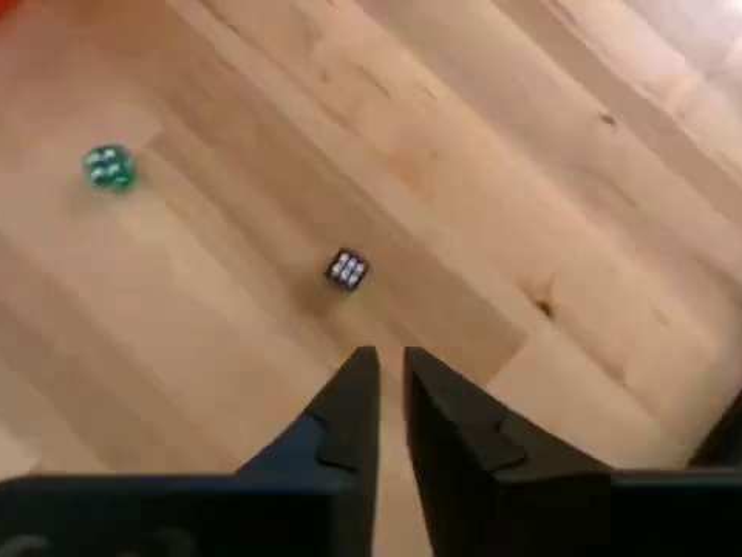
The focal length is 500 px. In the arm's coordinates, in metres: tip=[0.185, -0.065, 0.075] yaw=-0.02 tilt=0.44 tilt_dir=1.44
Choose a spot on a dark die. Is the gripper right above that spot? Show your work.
Dark die: pixel (347, 269)
Spot straight below the gripper: (363, 342)
Offset right in the picture: about -0.007 m
Offset up in the picture: about 0.028 m
Picture right, in the arm's axes = (cos(yaw), sin(yaw)) = (cos(-0.02), sin(-0.02)) = (1.000, -0.020)
Picture up, in the arm's axes = (-sin(yaw), cos(yaw)) = (0.020, 1.000)
Move = offset right * picture right + offset up * picture up = -0.007 * (1.000, -0.020) + 0.028 * (0.020, 1.000) = (-0.006, 0.028) m
Goal = tip + move = (0.185, -0.065) + (-0.006, 0.028) = (0.179, -0.037) m
Length of the move = sqrt((-0.006)^2 + 0.028^2) = 0.029 m
Lined up (within 0.02 m)? 0.029 >= 0.02, so no
